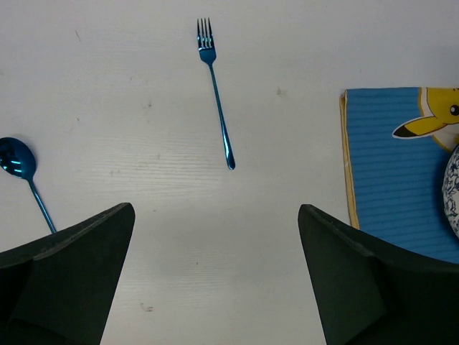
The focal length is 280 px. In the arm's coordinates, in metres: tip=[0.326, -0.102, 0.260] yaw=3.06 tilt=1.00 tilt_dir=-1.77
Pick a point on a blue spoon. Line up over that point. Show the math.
Blue spoon: at (18, 162)
Going straight down, the gripper lands at: (189, 207)
Offset right in the image ~ -0.207 m
Offset up in the image ~ 0.052 m
Image right, in the arm's axes = (cos(yaw), sin(yaw)) = (cos(3.06), sin(3.06)) = (-0.997, 0.082)
Image up, in the arm's axes = (-sin(yaw), cos(yaw)) = (-0.082, -0.997)
Move = offset right * image right + offset up * image up = -0.207 * (-0.997, 0.082) + 0.052 * (-0.082, -0.997) = (0.202, -0.069) m
Target = tip + move = (0.326, -0.102) + (0.202, -0.069) = (0.528, -0.171) m
Distance to move = sqrt(0.202**2 + (-0.069)**2) = 0.213 m
Lined up before the move (within 0.02 m)? 0.213 >= 0.02, so no
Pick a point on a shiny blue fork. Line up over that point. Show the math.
Shiny blue fork: at (206, 44)
Going straight down, the gripper lands at: (189, 207)
Offset right in the image ~ 0.018 m
Offset up in the image ~ 0.232 m
Image right, in the arm's axes = (cos(yaw), sin(yaw)) = (cos(3.06), sin(3.06)) = (-0.997, 0.082)
Image up, in the arm's axes = (-sin(yaw), cos(yaw)) = (-0.082, -0.997)
Move = offset right * image right + offset up * image up = 0.018 * (-0.997, 0.082) + 0.232 * (-0.082, -0.997) = (-0.037, -0.230) m
Target = tip + move = (0.326, -0.102) + (-0.037, -0.230) = (0.289, -0.332) m
Distance to move = sqrt((-0.037)**2 + (-0.230)**2) = 0.233 m
Lined up before the move (within 0.02 m)? 0.233 >= 0.02, so no
